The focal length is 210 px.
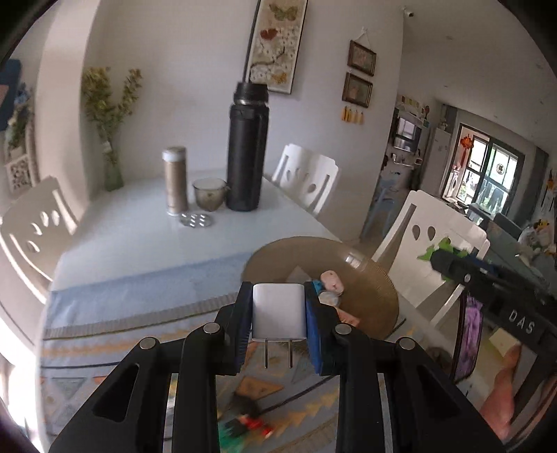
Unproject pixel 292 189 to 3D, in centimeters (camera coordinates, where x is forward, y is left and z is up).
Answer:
(92.6, -7.2, 19.2)

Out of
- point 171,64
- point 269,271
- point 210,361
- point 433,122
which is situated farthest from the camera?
point 433,122

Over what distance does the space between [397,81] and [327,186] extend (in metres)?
1.304

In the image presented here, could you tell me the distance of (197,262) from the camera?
1.417 feet

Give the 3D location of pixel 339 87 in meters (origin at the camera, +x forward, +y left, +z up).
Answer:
(1.019, -0.375, 0.862)

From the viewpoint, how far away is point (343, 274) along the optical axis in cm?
42.1

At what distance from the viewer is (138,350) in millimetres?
60

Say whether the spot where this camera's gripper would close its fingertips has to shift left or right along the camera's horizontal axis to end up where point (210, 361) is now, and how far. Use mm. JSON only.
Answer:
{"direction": "left", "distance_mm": 23}

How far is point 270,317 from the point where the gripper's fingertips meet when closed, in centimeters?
3.0

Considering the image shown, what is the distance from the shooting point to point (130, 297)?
31.8 cm

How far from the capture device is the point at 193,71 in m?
0.665

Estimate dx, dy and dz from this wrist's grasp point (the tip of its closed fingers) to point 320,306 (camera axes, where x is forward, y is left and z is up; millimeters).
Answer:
(-36, -21, 0)

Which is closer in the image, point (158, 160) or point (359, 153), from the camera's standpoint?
point (158, 160)

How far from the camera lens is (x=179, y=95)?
0.697 m

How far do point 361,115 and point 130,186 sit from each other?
1.406 m

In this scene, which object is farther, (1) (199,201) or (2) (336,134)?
(2) (336,134)

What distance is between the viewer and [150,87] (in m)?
0.613

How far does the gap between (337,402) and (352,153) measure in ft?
4.697

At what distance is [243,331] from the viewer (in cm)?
8.4

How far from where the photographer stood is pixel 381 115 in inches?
50.05

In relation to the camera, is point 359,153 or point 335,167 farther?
point 359,153

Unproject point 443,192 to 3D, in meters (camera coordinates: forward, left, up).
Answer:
(4.039, -4.145, 0.994)

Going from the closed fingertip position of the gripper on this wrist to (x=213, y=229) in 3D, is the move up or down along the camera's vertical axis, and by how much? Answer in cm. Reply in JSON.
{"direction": "up", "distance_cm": 4.3}

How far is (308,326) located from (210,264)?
37.3 cm

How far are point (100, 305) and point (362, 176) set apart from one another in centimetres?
167.6

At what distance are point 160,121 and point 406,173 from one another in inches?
174.68

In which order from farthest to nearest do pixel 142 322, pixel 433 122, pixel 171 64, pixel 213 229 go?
pixel 433 122 > pixel 171 64 > pixel 213 229 > pixel 142 322
